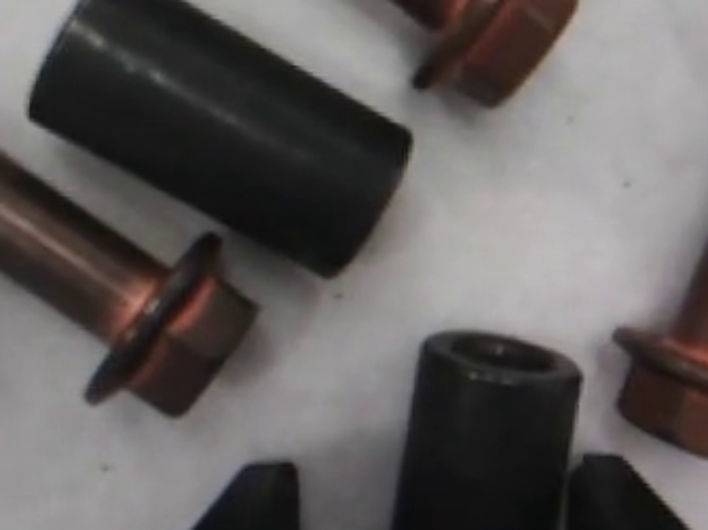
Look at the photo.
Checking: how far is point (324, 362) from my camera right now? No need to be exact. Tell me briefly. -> 12 cm or so.
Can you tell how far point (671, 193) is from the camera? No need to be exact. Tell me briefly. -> Maybe 12 cm.
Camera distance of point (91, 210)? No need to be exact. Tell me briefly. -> Estimated at 11 cm.
